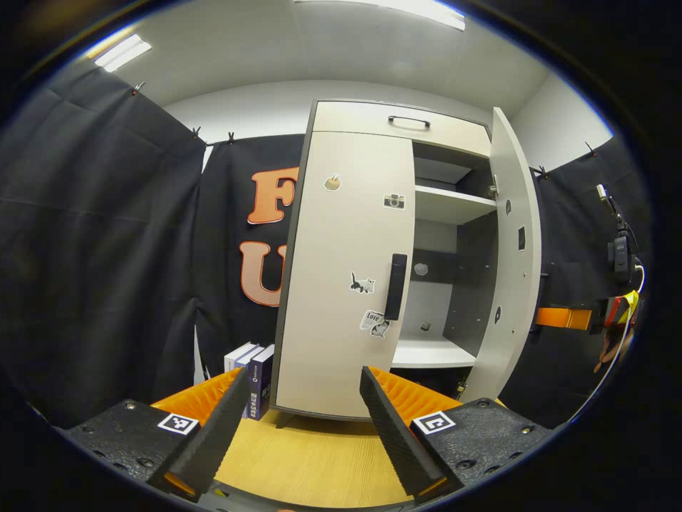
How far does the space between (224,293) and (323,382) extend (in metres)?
0.84

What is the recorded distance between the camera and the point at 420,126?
1.635 feet

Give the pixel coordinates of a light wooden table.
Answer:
[315,462]

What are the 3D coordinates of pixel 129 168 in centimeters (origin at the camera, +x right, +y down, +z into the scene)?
(-78.8, -39.9, 52.2)

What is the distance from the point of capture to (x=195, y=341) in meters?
0.99

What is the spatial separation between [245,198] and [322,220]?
29.61 inches

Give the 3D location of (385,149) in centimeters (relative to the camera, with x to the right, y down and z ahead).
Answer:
(11.7, -29.2, 49.4)

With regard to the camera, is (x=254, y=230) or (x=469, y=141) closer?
(x=469, y=141)

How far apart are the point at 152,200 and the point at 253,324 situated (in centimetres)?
84.5

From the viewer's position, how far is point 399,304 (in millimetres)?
429

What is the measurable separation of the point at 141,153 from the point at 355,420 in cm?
130.4

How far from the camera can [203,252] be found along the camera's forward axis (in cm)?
103.0

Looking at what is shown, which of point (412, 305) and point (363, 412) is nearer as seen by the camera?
point (363, 412)

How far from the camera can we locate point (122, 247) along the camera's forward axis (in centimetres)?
55.9

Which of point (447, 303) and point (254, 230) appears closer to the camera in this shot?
point (447, 303)

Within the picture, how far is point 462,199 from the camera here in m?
0.49

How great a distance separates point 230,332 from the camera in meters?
1.06

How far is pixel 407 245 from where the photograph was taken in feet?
1.55

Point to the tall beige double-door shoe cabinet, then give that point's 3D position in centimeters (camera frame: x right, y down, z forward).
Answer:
(351, 121), at (4.3, -40.5, 50.8)
